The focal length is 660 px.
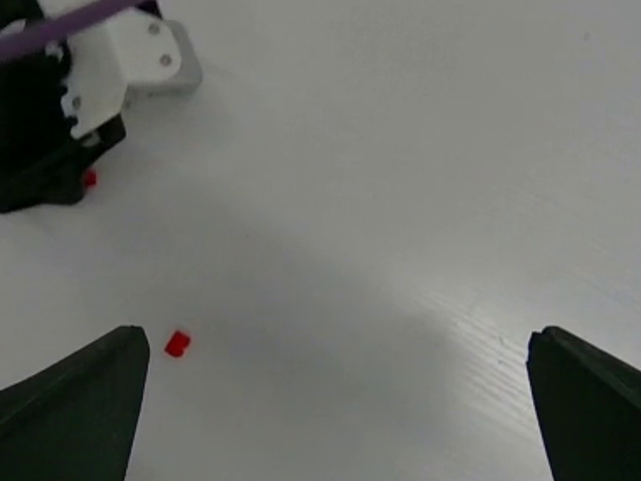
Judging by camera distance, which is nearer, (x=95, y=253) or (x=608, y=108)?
(x=608, y=108)

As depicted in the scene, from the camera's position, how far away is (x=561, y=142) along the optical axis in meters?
0.430

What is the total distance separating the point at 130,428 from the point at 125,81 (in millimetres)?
232

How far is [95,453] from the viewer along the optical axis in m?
0.118

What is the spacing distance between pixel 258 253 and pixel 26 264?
167 mm

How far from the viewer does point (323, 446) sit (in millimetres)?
424

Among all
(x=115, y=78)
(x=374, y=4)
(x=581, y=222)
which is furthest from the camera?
(x=374, y=4)

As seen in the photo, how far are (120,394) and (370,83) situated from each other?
0.359 metres

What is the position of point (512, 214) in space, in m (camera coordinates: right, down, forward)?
(0.125, -0.017, 0.428)

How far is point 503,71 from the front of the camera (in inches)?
17.39

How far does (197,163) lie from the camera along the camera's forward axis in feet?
1.525

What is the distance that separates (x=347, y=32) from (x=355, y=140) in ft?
0.257

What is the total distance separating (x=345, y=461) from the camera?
421mm

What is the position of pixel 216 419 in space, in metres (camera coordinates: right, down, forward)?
(-0.068, 0.118, 0.437)

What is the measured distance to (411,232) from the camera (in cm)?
43.6

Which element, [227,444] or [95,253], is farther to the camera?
[95,253]

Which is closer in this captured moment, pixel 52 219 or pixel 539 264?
pixel 539 264

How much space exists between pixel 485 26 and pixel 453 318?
7.89 inches

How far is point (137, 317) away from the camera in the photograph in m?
0.455

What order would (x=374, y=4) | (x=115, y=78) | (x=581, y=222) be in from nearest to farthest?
(x=115, y=78) → (x=581, y=222) → (x=374, y=4)

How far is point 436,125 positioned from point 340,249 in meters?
0.106

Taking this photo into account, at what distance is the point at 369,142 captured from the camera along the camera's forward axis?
1.473 feet

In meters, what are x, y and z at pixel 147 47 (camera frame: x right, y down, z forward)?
(-0.087, -0.097, 0.337)
